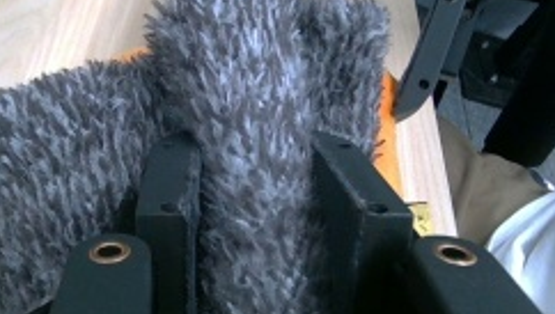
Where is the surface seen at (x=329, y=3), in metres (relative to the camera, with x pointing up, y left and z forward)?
(0.037, -0.012, 0.121)

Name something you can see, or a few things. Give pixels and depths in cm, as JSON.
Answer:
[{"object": "cloth", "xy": [260, 83], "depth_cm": 9.7}]

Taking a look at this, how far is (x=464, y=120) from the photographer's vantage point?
1.345m

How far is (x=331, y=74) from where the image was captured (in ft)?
0.383

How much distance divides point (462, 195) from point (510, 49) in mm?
1205

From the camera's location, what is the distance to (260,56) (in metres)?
0.099

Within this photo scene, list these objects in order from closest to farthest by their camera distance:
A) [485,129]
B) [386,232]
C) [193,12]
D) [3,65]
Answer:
[386,232], [193,12], [3,65], [485,129]

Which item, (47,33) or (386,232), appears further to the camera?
(47,33)

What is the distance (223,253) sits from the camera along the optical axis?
8.8 centimetres

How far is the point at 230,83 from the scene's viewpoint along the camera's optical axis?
0.314ft

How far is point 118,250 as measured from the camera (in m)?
0.070

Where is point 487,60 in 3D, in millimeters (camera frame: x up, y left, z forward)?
(270, -576, 1472)

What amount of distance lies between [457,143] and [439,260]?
0.362m

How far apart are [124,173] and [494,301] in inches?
2.86

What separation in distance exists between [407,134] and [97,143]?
0.691ft

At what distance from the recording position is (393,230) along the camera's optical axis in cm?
8.0

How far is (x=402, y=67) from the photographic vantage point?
314 millimetres

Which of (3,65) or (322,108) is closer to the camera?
(322,108)
